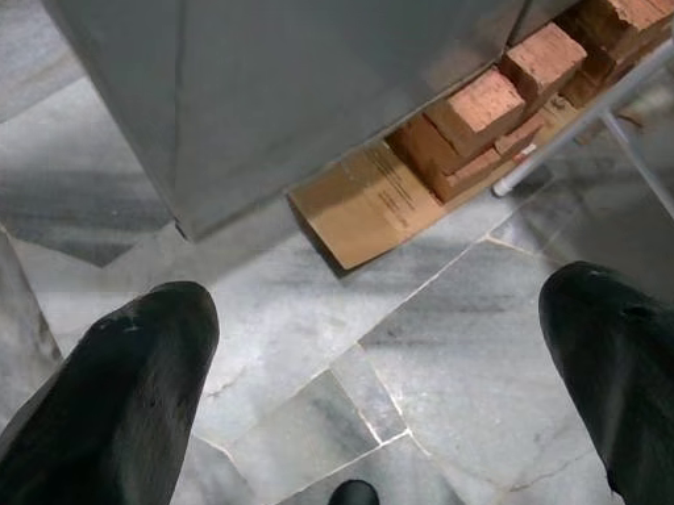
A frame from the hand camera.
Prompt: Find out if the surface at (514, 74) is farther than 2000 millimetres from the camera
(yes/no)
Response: No

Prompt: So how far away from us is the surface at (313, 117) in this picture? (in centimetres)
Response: About 48.2 centimetres

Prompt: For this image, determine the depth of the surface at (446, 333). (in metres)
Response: About 0.715 metres

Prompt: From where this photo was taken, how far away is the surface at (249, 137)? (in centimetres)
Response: About 44.7 centimetres

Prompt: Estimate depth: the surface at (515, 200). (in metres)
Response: About 0.787 metres

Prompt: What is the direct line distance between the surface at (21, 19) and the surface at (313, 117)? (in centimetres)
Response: About 69.2 centimetres

